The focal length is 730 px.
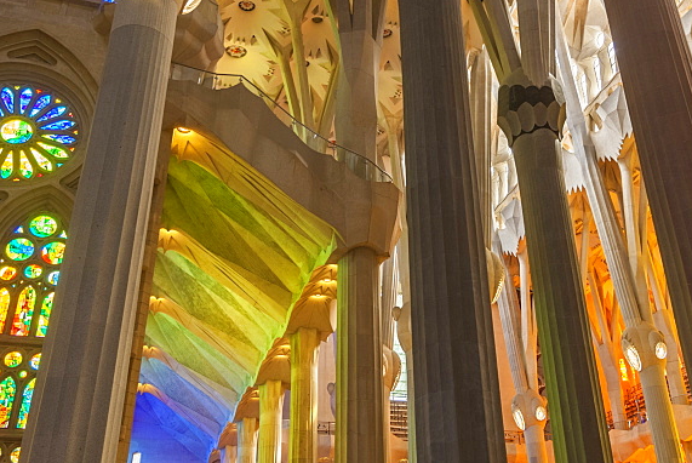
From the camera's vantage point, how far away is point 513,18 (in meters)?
17.5

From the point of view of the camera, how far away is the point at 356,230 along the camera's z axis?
11.4 metres

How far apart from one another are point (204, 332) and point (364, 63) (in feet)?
31.1

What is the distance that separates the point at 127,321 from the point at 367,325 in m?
4.97

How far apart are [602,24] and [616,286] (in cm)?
742

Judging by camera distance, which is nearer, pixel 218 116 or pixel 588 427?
pixel 588 427

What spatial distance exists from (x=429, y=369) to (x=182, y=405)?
2191 cm

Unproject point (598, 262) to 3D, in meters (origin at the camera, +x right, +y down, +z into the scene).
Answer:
(8.99, 1.09, 25.74)

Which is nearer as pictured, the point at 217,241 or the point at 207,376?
the point at 217,241

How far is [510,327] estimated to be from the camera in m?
22.6

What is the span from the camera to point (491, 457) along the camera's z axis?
632 cm

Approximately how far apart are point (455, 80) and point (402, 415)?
58.2ft

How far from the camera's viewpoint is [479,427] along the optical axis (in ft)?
20.9

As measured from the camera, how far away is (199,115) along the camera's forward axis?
11107 millimetres

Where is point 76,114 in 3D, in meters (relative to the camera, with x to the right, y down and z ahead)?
(-4.92, -2.16, 13.69)

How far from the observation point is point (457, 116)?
25.1 ft

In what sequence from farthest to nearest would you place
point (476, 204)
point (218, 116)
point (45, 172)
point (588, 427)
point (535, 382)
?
1. point (535, 382)
2. point (45, 172)
3. point (218, 116)
4. point (588, 427)
5. point (476, 204)

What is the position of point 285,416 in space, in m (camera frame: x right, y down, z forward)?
(-1.61, 5.00, 20.44)

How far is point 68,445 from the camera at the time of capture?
5803 mm

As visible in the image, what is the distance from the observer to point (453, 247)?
279 inches

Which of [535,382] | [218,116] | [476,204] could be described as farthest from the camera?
[535,382]

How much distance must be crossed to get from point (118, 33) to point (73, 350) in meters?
3.28
